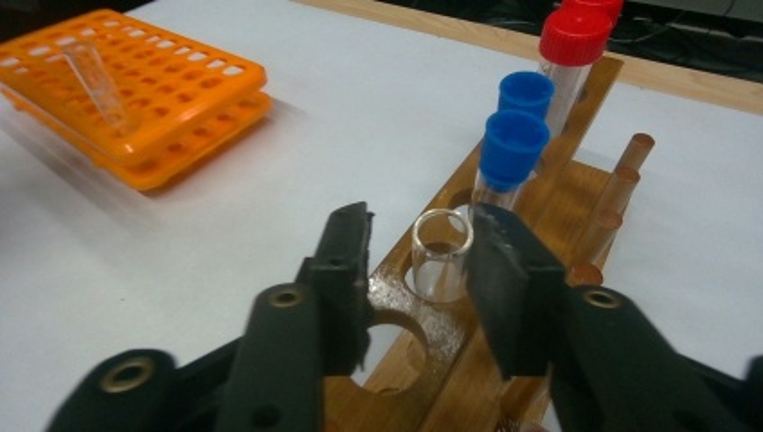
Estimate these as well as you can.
The blue cap at (515, 139), compared to the orange rack at (186, 99), appears on the right side in the image.
toward the orange rack at (186, 99), the camera-relative depth direction for the blue cap at (515, 139): farther
